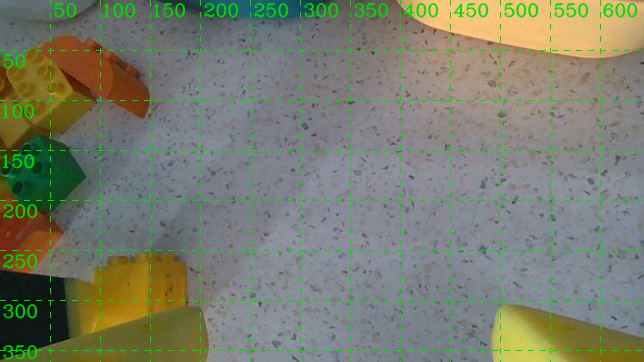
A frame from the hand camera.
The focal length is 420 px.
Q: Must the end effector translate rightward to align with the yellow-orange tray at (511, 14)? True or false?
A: True.
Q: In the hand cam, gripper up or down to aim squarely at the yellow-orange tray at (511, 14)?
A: Up.
